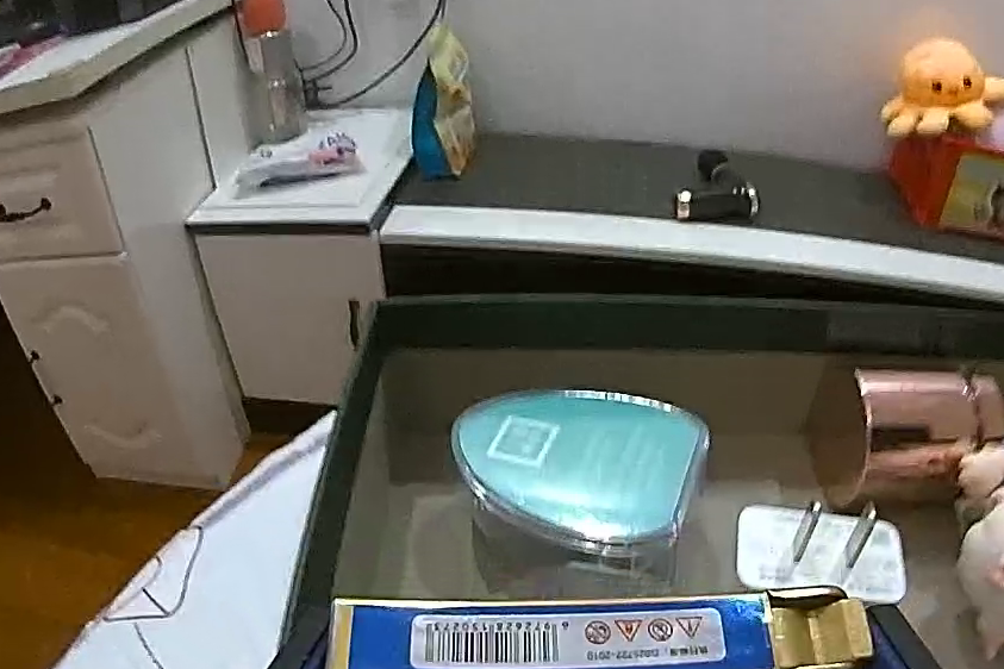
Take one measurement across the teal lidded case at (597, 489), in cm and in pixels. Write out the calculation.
True size ~ 5.9 cm
Endpoints: (469, 489), (697, 489)
Apparent size = 697 - 469 = 228 px
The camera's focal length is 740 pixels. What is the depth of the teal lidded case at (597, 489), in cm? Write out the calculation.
Depth = focal length * true size / apparent size = 740 * 5.9 / 228 = 19.1 cm
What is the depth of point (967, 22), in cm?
99.6
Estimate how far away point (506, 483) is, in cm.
18.8
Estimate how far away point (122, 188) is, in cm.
75.8
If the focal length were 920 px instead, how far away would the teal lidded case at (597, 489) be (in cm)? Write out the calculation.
Depth = focal length * true size / apparent size = 920 * 5.9 / 228 = 23.8 cm
